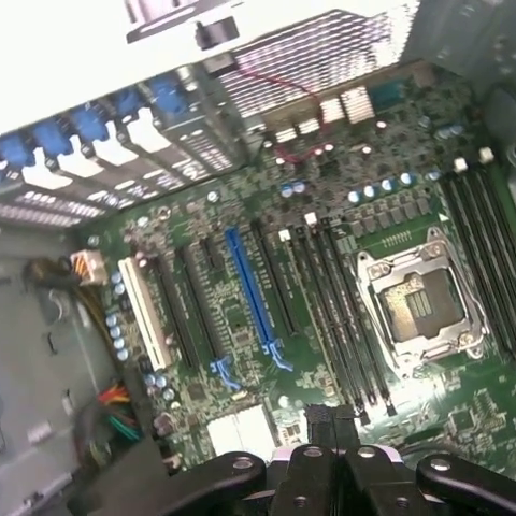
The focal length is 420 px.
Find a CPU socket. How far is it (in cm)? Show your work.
Pixel: (426, 312)
Opposite edges: (404, 251), (440, 356)
Size in the image = sqrt((440 - 404)^2 + (356 - 251)^2) = 111 px
Physical size ≈ 8.2 cm
Depth = focal length * physical size / size in the image = 420 * 8.2 / 111 = 31.0 cm
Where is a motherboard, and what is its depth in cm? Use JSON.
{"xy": [359, 274], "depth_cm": 31.8}
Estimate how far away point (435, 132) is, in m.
0.319
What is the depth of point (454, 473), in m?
0.090
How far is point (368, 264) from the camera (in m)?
0.318
